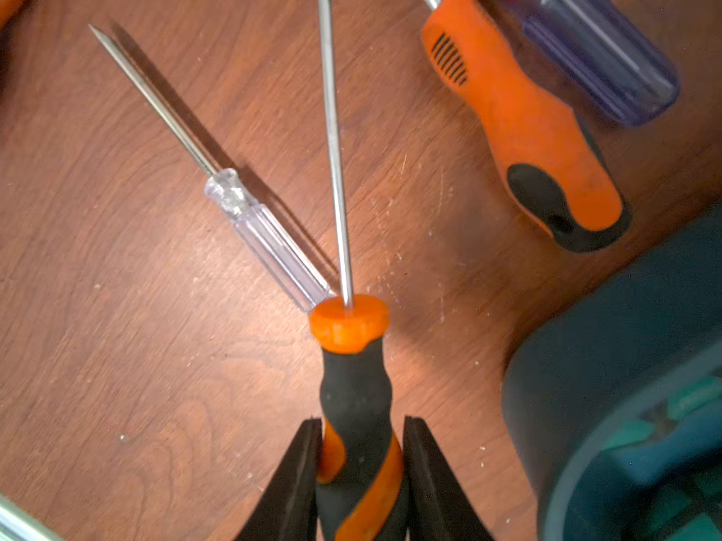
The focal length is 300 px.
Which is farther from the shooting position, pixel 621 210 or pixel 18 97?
pixel 18 97

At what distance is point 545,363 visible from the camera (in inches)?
4.43

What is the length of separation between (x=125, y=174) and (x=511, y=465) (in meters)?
0.23

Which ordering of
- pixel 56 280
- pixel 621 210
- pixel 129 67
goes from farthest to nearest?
pixel 56 280 → pixel 129 67 → pixel 621 210

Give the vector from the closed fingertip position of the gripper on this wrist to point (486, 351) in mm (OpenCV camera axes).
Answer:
(57, -14, 48)

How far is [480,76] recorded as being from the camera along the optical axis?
10.4 centimetres

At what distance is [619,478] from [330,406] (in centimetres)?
17.5

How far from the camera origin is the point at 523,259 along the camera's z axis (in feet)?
0.44

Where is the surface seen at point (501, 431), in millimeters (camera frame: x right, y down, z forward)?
(71, 76, 153)

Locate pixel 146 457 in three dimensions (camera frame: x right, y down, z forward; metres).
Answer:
(-0.119, 0.097, 0.173)

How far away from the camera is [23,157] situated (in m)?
0.14

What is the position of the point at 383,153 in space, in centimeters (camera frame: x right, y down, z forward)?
(1.0, -4.7, 12.9)

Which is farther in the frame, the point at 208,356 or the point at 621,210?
the point at 208,356

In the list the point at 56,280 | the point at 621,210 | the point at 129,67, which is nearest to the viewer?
the point at 621,210

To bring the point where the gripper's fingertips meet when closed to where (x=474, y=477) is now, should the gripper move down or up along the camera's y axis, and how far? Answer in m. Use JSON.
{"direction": "down", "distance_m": 0.052}

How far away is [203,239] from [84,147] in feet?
0.20

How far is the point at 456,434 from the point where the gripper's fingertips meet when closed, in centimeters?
8.0

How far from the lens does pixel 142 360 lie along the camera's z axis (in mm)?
160

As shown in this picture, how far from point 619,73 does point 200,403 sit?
0.23m

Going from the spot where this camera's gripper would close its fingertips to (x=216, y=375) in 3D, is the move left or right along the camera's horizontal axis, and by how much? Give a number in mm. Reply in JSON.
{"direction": "left", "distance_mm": 77}

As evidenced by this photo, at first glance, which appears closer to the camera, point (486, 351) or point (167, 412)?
point (486, 351)

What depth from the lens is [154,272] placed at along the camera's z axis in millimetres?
149

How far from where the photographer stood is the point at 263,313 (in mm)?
149

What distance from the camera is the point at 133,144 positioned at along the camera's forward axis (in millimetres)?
136

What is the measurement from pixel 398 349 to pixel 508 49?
0.12 metres

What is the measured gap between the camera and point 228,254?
5.66 inches

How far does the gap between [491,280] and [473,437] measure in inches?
3.06
